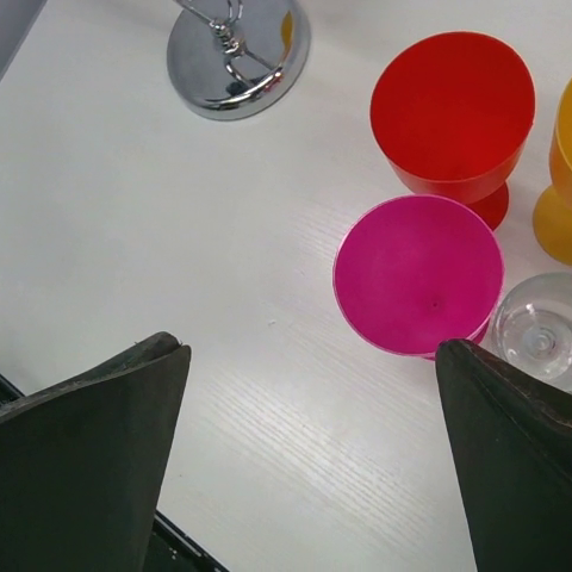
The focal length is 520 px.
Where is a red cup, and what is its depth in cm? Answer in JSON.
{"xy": [451, 113], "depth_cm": 31.8}
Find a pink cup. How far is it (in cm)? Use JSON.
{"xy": [418, 265], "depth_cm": 32.9}
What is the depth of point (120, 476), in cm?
10.1
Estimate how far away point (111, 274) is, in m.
0.512
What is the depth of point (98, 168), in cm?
54.0
